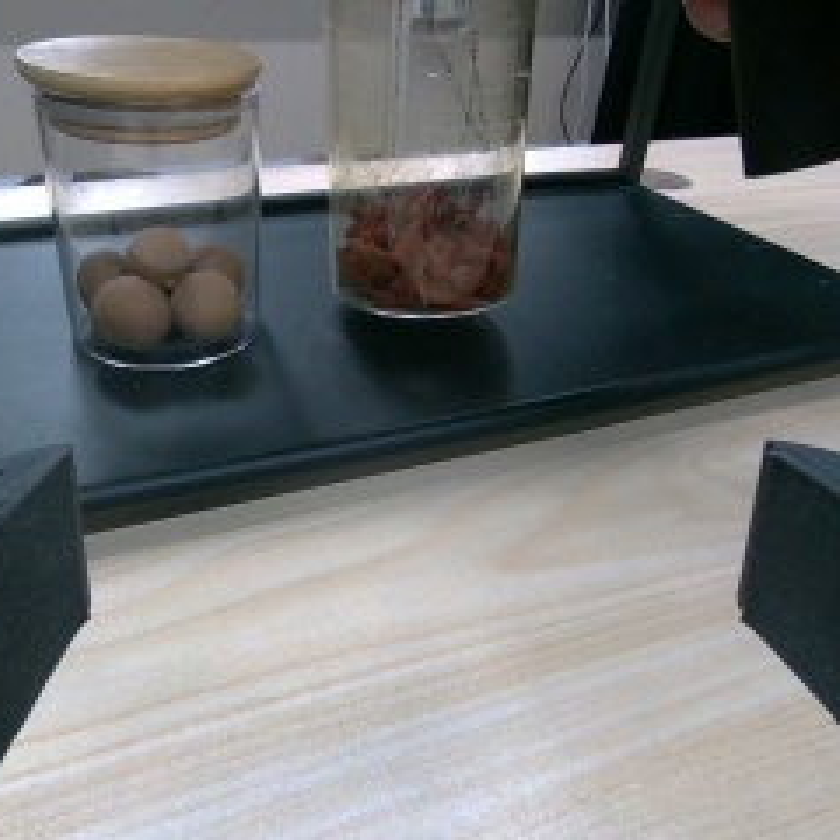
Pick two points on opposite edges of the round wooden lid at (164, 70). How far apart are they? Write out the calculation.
Physical size ≈ 6.2 cm
Edges: (19, 70), (257, 70)
Apparent size = 257 − 19 = 238 px
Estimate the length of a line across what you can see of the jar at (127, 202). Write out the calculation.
Physical size ≈ 5.8 cm
Edges: (53, 204), (256, 200)
Apparent size = √((256 − 53)² + (204 − 200)²) = 203 px
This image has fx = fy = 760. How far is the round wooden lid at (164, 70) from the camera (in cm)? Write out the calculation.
Distance from the camera = focal length × physical size ÷ apparent size = 760 × 6.2 ÷ 238 = 19.8 cm
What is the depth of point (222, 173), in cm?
21.4
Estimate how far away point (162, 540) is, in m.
0.19
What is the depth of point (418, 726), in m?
0.15
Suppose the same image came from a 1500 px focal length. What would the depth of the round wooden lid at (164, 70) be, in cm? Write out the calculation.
Distance from the camera = focal length × physical size ÷ apparent size = 1500 × 6.2 ÷ 238 = 39.1 cm
